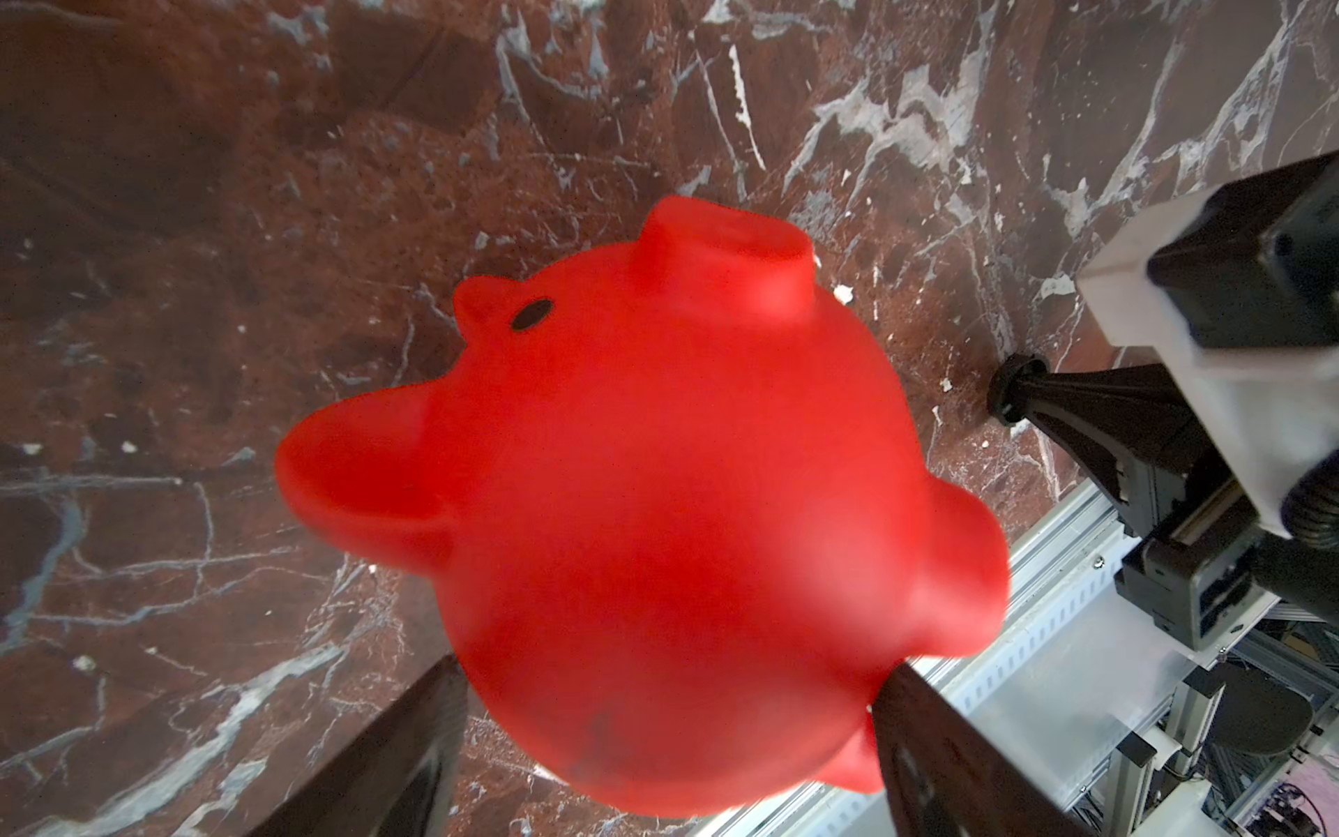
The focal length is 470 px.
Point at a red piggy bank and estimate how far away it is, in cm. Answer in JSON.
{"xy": [662, 501], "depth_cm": 6.8}
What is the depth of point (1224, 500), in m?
0.159
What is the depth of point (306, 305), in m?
0.115
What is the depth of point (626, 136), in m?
0.129
